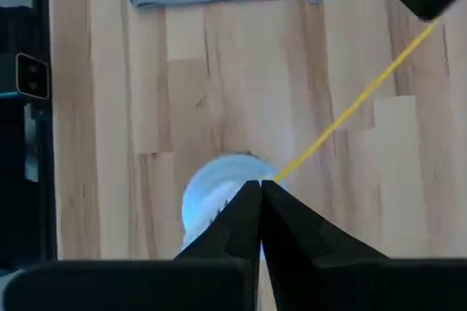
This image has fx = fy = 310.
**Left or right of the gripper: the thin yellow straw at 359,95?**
right

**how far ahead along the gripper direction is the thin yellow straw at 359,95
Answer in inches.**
9.2 in

